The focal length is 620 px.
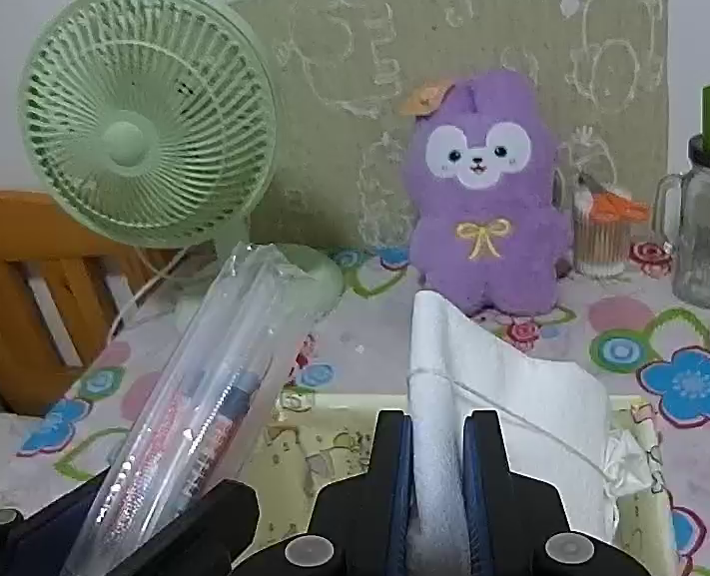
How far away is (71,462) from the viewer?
0.442 m

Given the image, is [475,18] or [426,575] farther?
[475,18]

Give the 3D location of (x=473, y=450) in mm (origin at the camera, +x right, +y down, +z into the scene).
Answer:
(20, 28, 103)

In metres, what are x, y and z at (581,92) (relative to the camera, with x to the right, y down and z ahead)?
(0.213, -0.188, 0.537)

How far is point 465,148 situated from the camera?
509 millimetres

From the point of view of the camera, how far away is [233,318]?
15.7cm

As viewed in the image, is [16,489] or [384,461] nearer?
[384,461]

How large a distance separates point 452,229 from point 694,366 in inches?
8.87

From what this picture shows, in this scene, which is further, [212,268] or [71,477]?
[212,268]

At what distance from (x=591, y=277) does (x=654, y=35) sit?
0.240m

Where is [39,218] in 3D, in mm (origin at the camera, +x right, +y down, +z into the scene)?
(-420, -88, 735)

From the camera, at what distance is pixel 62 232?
2.413ft

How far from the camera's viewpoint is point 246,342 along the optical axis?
0.154 m

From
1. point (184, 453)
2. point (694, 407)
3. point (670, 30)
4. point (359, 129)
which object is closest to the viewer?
point (184, 453)

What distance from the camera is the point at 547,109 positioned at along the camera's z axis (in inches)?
21.84

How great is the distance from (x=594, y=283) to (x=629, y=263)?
5.4 cm

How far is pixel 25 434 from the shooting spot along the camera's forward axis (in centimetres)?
60.3

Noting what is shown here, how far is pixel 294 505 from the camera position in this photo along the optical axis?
322 mm

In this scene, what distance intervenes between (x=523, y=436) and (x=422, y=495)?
41 mm

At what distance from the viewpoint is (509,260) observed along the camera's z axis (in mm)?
492

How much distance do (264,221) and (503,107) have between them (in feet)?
1.002

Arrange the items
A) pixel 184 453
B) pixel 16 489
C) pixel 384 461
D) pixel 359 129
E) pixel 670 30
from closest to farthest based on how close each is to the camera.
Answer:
pixel 384 461 → pixel 184 453 → pixel 16 489 → pixel 670 30 → pixel 359 129

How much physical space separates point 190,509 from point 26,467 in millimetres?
404
